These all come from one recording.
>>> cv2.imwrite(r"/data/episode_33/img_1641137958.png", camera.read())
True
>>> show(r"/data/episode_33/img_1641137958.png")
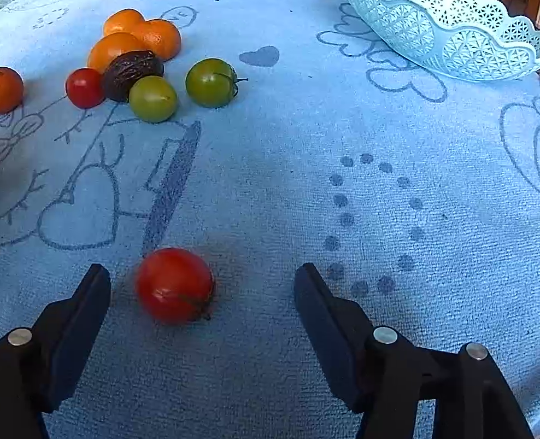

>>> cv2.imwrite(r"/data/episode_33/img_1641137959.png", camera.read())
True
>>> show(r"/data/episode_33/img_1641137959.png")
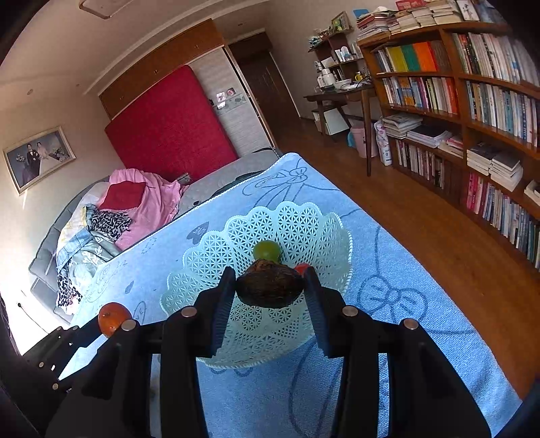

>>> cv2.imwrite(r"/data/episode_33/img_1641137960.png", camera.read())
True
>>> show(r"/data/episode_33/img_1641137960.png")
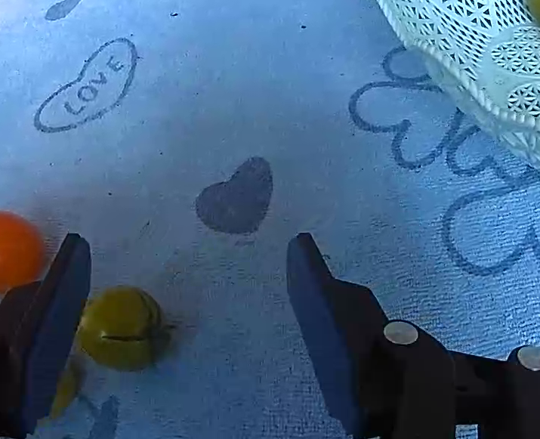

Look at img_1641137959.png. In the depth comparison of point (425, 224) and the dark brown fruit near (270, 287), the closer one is the dark brown fruit near (270, 287).
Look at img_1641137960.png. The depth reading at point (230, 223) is 7.1 inches.
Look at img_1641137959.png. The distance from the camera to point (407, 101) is 40.5 inches.
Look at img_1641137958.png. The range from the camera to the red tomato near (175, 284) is 4.1 inches.
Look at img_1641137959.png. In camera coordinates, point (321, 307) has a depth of 3.2 inches.
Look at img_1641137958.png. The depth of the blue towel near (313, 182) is 6.3 inches.
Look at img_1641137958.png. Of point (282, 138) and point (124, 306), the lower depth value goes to point (124, 306).
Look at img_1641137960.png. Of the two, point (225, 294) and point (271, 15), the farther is point (271, 15).
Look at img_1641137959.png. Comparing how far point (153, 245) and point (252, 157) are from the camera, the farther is point (252, 157).
